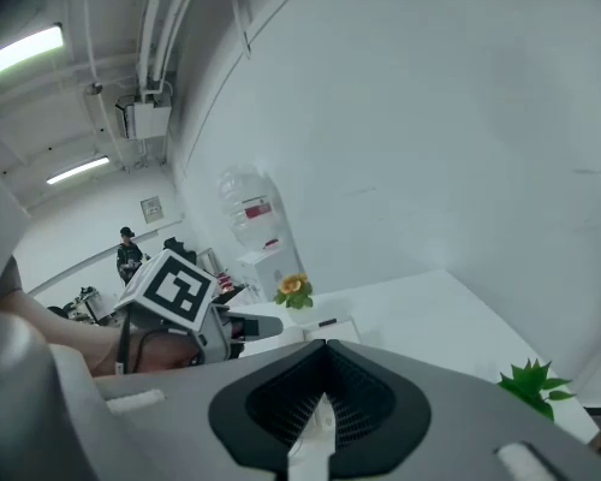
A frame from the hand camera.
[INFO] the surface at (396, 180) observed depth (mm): 547
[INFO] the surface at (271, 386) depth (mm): 66
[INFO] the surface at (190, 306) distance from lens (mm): 152
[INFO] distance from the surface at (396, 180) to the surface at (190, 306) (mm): 633
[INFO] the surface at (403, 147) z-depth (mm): 490
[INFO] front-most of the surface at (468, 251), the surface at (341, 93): surface at (468, 251)
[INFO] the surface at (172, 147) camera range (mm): 3266
